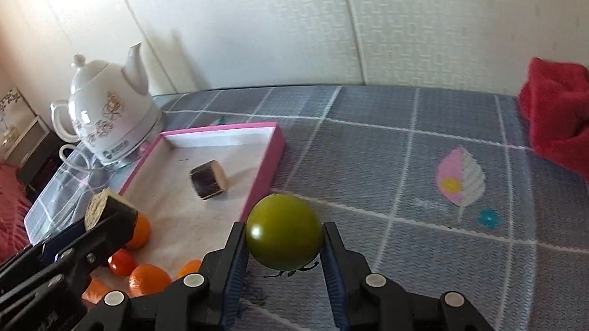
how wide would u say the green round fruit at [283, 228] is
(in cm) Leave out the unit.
3.2
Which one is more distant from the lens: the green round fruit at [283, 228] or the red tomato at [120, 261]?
red tomato
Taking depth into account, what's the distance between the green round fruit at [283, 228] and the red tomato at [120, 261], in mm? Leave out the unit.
217
